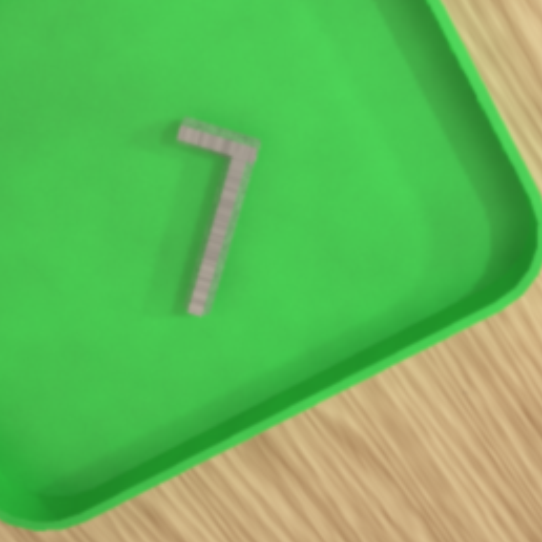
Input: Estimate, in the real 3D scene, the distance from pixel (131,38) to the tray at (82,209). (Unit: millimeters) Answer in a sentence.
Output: Measured point to point, pixel (131,38) and the tray at (82,209) are 46 millimeters apart.
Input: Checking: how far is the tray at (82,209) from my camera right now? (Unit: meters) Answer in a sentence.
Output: The camera sees the tray at (82,209) at a depth of 0.243 meters.
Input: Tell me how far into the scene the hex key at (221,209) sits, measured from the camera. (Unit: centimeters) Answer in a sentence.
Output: The hex key at (221,209) is at a depth of 23.3 centimeters.
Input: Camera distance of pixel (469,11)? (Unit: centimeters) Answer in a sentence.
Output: Pixel (469,11) is at a depth of 22.0 centimeters.
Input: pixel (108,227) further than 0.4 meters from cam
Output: no
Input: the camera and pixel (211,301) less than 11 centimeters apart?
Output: no
